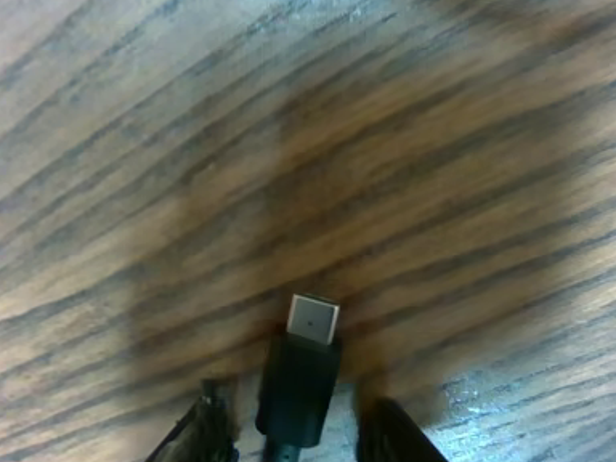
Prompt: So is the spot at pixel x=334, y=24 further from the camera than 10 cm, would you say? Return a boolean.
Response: false

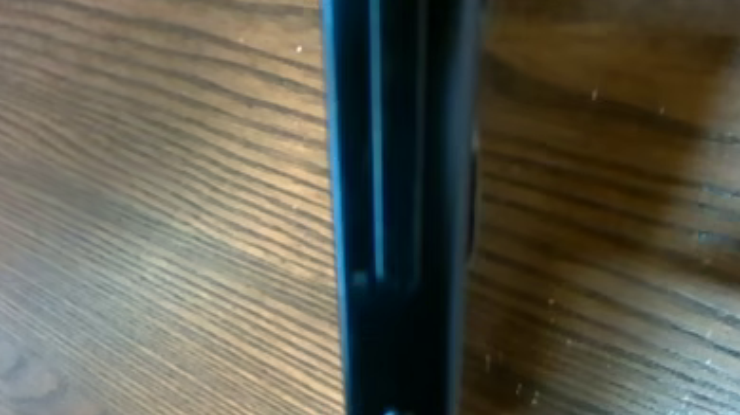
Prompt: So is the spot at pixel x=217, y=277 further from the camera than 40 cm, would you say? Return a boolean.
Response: false

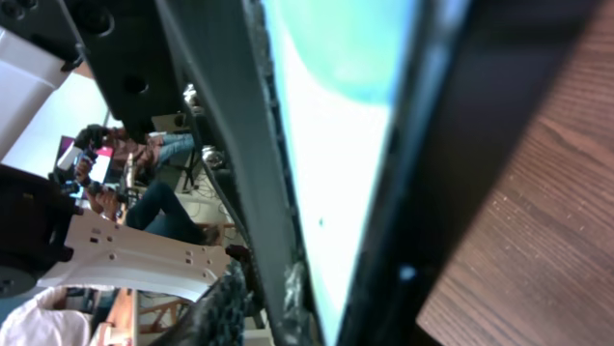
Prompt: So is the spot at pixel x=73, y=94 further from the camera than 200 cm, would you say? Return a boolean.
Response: true

